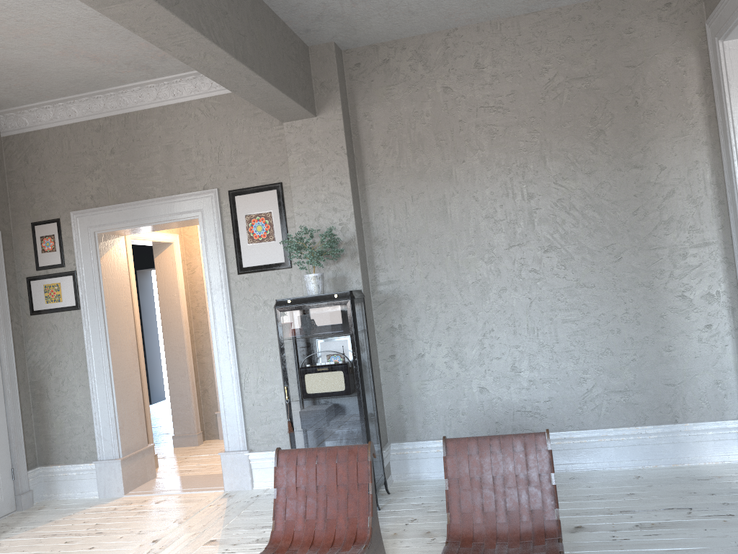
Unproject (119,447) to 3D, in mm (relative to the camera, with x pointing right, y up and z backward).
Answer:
(-2314, -1423, -5327)

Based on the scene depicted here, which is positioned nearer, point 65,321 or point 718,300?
point 718,300

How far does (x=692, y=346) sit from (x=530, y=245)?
1303mm

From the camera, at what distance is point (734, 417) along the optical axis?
435 cm

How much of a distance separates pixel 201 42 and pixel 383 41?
1.96 m

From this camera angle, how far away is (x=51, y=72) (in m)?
4.65

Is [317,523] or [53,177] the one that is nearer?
[317,523]

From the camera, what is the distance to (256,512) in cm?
448

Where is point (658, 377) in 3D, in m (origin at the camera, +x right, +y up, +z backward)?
(1.83, -0.70, -4.45)

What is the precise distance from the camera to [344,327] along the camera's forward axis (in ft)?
14.0

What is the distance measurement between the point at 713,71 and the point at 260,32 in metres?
2.96

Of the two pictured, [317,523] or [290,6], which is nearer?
[317,523]

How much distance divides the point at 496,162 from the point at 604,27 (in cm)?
119

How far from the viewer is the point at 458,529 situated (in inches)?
113

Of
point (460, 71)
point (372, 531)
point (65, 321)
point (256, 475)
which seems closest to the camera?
point (372, 531)

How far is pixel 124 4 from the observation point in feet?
8.84

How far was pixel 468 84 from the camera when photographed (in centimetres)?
470

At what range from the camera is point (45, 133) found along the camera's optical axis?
17.8 feet

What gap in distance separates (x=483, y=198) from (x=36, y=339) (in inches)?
156

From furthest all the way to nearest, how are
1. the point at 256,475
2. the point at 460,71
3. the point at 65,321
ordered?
the point at 65,321 > the point at 256,475 > the point at 460,71

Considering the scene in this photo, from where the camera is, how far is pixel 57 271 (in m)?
5.43

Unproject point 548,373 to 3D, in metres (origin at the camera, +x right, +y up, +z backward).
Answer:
(1.09, -0.69, -4.60)

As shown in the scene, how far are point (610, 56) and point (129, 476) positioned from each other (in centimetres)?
502
